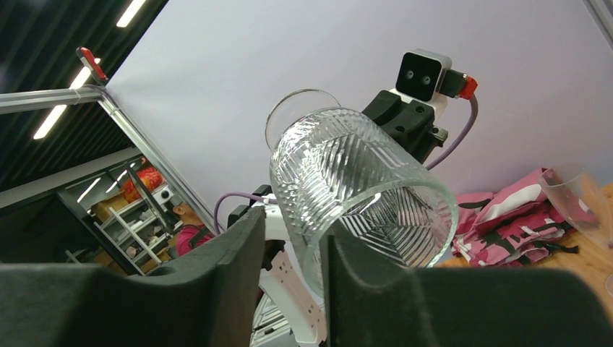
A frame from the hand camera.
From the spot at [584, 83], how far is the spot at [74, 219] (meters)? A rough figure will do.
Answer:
5.15 m.
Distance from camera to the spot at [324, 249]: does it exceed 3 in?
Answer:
Yep.
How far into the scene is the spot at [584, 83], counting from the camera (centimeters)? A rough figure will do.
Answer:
63 cm.
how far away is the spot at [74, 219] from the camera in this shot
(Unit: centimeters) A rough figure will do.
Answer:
415 cm.
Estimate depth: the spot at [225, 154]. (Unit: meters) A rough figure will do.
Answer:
0.88 m.
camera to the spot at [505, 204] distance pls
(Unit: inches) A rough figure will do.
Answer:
26 in.
